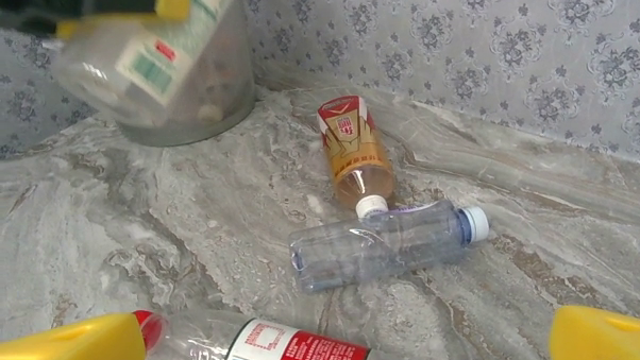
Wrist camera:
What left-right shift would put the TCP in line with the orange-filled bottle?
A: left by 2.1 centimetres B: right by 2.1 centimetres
B
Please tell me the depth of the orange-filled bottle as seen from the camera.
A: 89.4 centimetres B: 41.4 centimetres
B
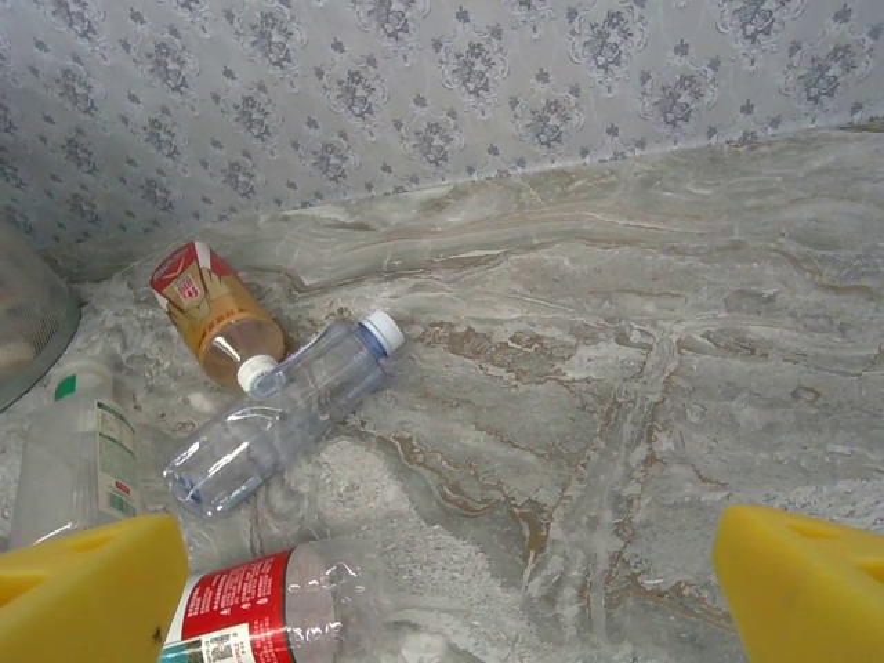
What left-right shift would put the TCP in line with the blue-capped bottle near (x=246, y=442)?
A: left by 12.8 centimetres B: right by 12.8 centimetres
A
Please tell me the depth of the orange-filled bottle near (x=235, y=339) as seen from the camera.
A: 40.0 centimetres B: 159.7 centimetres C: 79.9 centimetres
A
